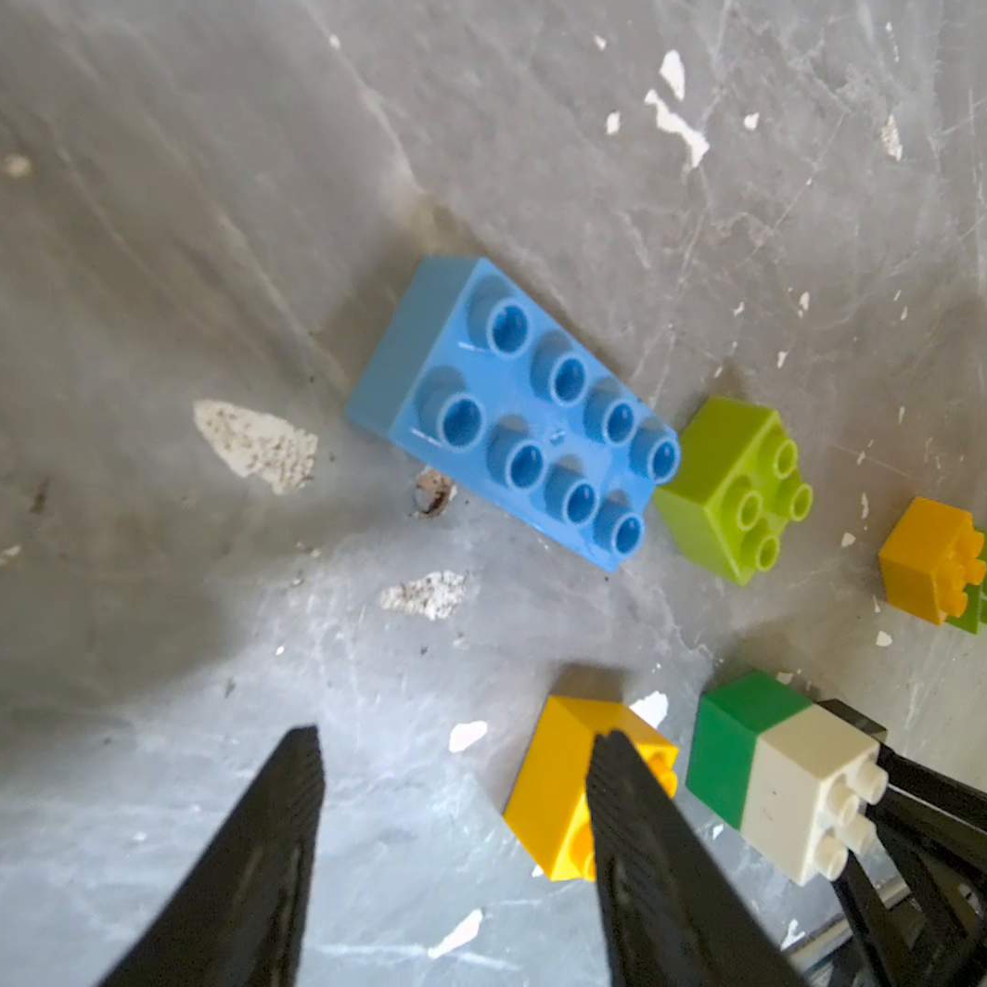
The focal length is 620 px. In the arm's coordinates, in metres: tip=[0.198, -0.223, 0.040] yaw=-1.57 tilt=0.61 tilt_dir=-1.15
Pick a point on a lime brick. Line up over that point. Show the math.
Lime brick: pixel (741, 486)
Spot straight below the gripper: (353, 656)
Error right in the image ~ 0.090 m
Error up in the image ~ 0.022 m
Image right, in the arm's axes = (cos(yaw), sin(yaw)) = (cos(-1.57), sin(-1.57)) = (0.001, -1.000)
Image up, in the arm's axes = (-sin(yaw), cos(yaw)) = (1.000, 0.001)
Move = error right * image right + error up * image up = 0.090 * (0.001, -1.000) + 0.022 * (1.000, 0.001) = (0.022, -0.090) m
Target = tip + move = (0.198, -0.223) + (0.022, -0.090) = (0.220, -0.313) m
Distance to move = sqrt(0.022**2 + (-0.090)**2) = 0.093 m
Already lined up (within 0.02 m)? 0.093 >= 0.02, so no
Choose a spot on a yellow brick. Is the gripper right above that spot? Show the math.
Yellow brick: pixel (548, 789)
Spot straight below the gripper: (353, 656)
Error right in the image ~ 0.044 m
Error up in the image ~ -0.043 m
Image right, in the arm's axes = (cos(yaw), sin(yaw)) = (cos(-1.57), sin(-1.57)) = (0.001, -1.000)
Image up, in the arm's axes = (-sin(yaw), cos(yaw)) = (1.000, 0.001)
Move = error right * image right + error up * image up = 0.044 * (0.001, -1.000) + (-0.043) * (1.000, 0.001) = (-0.043, -0.044) m
Target = tip + move = (0.198, -0.223) + (-0.043, -0.044) = (0.155, -0.267) m
Distance to move = sqrt((-0.043)**2 + (-0.044)**2) = 0.062 m
Lined up (within 0.02 m)? 0.062 >= 0.02, so no
